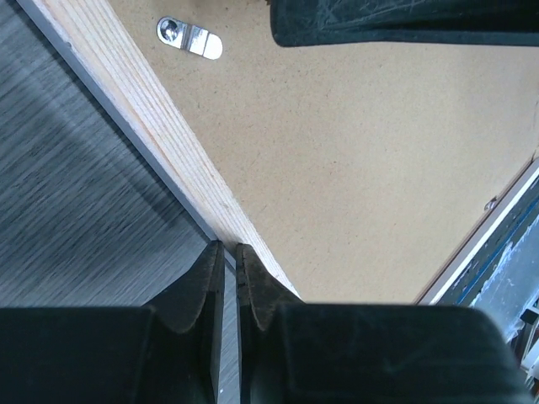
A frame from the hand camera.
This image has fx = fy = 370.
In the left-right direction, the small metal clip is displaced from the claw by 1.4 cm to the left.
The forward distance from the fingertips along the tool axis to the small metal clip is 3.2 cm.
